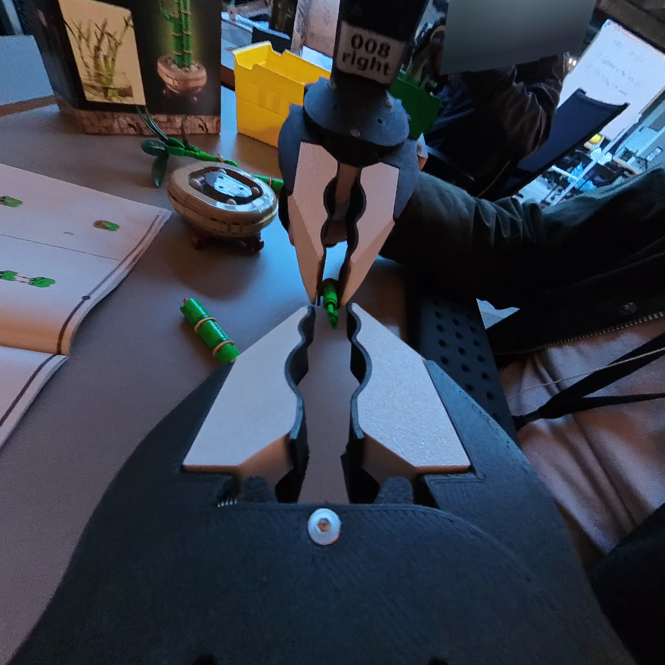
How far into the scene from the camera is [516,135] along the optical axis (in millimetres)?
845

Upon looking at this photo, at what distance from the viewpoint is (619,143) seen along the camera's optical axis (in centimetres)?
393.0

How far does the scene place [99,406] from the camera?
0.17 m

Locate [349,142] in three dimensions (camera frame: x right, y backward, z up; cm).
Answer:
(1.1, -18.1, 12.3)

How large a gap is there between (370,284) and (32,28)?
0.45 meters

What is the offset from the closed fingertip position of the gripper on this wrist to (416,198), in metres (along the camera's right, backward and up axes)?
(0.088, -0.137, 0.124)

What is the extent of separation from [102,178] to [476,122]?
107.7cm

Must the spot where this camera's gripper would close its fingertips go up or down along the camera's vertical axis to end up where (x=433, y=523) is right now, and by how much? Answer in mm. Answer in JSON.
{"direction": "down", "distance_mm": 49}

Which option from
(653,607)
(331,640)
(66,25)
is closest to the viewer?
(331,640)

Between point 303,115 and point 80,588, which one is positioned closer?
point 80,588

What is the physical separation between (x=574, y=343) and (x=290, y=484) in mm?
332

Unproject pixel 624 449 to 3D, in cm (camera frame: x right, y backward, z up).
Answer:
(24.9, -23.8, -10.0)

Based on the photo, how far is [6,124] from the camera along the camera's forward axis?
306 millimetres

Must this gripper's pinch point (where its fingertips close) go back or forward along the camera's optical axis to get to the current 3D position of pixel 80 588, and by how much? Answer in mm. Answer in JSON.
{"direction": "back", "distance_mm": 106}

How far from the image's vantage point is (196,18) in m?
0.35

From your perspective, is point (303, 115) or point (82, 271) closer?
point (303, 115)

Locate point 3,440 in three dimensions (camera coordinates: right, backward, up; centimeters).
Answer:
(-17.5, -14.8, -5.7)

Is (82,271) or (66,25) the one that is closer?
(82,271)

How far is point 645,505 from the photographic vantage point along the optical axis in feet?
0.71

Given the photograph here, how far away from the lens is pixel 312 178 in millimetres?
166

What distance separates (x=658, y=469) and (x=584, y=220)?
0.25 metres

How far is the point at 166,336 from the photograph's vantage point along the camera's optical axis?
0.21 m

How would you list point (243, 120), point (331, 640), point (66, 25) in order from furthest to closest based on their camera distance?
point (243, 120), point (66, 25), point (331, 640)

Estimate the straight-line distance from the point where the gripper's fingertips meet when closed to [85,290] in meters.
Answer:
0.19

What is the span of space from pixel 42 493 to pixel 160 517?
5.91 inches

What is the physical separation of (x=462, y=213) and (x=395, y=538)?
32.8 centimetres

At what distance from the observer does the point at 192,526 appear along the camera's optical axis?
50 millimetres
